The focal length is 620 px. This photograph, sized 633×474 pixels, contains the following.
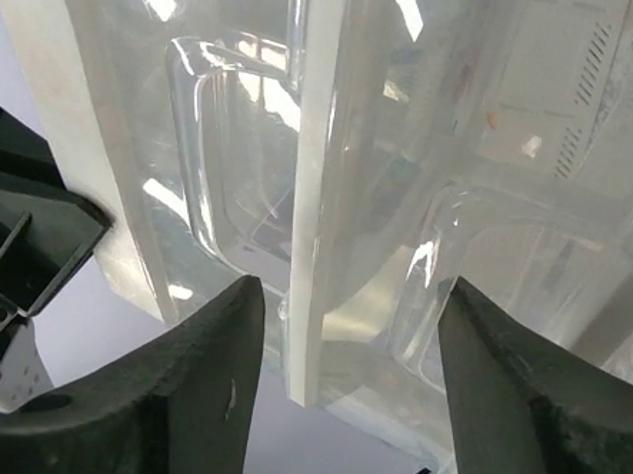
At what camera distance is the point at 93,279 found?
905 mm

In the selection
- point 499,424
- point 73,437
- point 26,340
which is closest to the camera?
point 73,437

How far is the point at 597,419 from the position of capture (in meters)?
0.06

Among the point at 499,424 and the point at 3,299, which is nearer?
the point at 499,424

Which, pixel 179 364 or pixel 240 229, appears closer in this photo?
pixel 179 364

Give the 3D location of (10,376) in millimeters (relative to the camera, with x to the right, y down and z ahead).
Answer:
(-201, 91, 423)

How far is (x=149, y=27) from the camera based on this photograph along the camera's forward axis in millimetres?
155

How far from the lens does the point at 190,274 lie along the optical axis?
21.7cm

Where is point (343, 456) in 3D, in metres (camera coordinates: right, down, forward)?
(0.046, 0.354, 1.013)

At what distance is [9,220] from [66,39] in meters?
0.10

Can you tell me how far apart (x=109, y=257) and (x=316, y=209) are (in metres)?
0.11

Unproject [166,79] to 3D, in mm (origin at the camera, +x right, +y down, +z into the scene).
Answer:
(-40, -42, 166)

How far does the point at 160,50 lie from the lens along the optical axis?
0.524 feet

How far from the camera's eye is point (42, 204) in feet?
0.69

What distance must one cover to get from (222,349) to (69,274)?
0.509 ft

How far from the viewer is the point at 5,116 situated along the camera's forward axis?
0.24 m

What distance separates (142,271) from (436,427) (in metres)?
0.11

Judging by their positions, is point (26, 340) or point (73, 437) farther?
point (26, 340)

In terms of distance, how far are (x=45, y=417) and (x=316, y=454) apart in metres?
1.00

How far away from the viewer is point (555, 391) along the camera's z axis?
76mm

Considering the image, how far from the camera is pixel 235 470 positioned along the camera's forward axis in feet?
0.37

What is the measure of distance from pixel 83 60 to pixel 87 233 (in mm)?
73

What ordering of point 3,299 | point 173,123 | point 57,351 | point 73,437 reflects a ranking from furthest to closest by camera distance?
1. point 57,351
2. point 3,299
3. point 173,123
4. point 73,437
